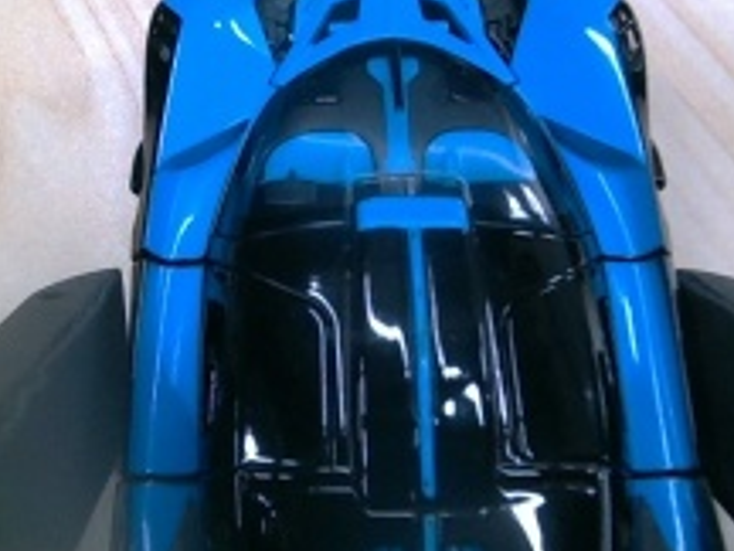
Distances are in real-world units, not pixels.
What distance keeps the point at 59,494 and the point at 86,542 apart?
0.018 meters

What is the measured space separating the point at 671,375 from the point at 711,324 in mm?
10

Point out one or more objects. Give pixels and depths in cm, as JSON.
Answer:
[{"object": "blue toy car", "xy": [395, 284], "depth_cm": 7.6}]

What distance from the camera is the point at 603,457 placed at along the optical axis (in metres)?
0.074

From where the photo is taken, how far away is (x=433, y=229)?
7.8 centimetres

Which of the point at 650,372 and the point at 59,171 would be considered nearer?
the point at 650,372

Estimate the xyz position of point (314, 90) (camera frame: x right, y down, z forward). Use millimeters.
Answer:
(-6, -21, 84)

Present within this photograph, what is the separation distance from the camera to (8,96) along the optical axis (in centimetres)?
12.2

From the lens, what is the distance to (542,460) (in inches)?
2.86

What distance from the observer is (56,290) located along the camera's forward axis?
0.082 metres

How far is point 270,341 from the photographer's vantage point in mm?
76

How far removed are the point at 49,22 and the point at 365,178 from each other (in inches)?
3.19

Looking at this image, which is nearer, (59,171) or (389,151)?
(389,151)

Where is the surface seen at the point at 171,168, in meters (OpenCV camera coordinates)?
(-0.022, -0.012, 0.082)

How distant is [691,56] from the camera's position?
12.9 cm

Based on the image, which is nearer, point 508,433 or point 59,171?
point 508,433

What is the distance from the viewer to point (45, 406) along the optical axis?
6.7 cm
